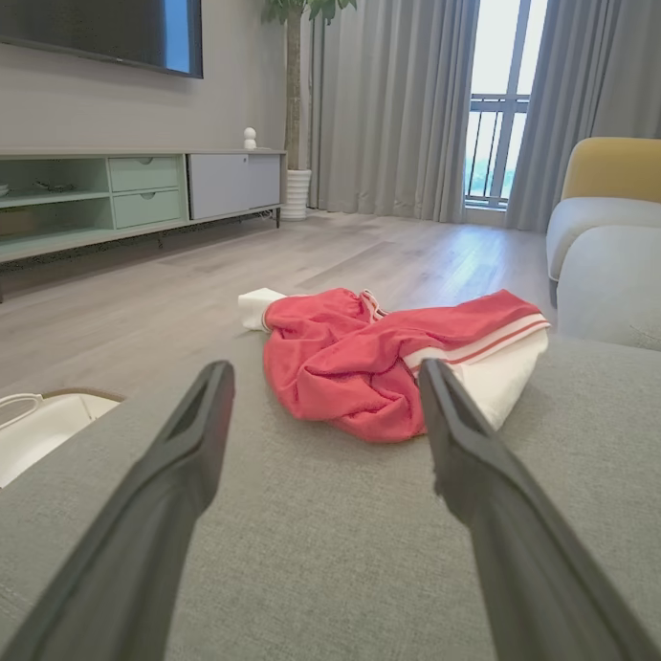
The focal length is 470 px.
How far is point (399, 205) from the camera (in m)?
3.917
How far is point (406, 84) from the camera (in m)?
3.624
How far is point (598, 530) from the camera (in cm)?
24.5
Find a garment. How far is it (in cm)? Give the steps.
Location: (346, 351)
Edge pixels: (265, 364), (531, 367)
Apparent span = sqrt((531 - 265)^2 + (367 - 364)^2) = 266 px
Physical span: about 19.7 cm
Depth = focal length * physical span / apparent span = 470 * 19.7 / 266 = 34.8 cm
